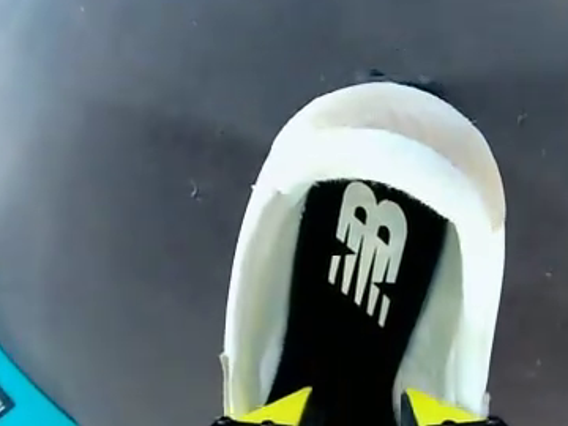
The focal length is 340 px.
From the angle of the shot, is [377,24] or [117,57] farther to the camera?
[117,57]

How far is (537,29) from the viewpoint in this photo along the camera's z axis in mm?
135

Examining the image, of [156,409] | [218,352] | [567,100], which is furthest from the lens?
[156,409]

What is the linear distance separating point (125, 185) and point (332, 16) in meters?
0.165

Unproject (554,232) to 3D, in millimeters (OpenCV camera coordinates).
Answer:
(150, 6, 143)

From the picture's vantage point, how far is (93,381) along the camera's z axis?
24.8cm

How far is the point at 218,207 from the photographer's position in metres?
0.193

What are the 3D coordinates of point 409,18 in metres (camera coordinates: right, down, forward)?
(0.062, -0.113, 0.156)

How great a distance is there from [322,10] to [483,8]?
3.67 inches

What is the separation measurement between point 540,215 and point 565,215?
0.018m

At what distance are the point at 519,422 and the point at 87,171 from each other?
0.363 metres

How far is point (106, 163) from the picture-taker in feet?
0.705

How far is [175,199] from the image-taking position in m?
0.201

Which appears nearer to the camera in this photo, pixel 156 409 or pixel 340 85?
pixel 340 85

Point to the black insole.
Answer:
[360, 264]

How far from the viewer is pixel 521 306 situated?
151mm

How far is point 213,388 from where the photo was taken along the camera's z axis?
0.687ft

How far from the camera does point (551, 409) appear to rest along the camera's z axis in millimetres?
147
